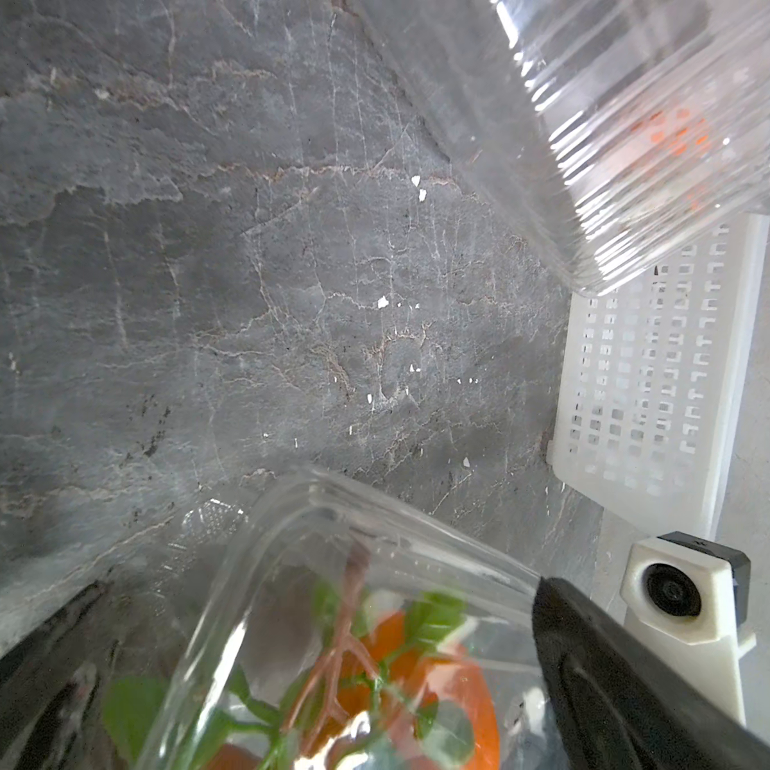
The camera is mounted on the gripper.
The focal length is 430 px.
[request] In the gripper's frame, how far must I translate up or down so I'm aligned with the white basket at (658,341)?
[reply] For the arm to point straight at the white basket at (658,341), its up/down shift in the end effector's frame is 2.7 cm down.
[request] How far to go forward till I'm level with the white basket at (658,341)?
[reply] The along-axis distance from the fingertips to the white basket at (658,341) works out to 20.2 cm.
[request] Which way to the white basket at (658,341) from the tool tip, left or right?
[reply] For alignment with the white basket at (658,341), the direction of travel is right.
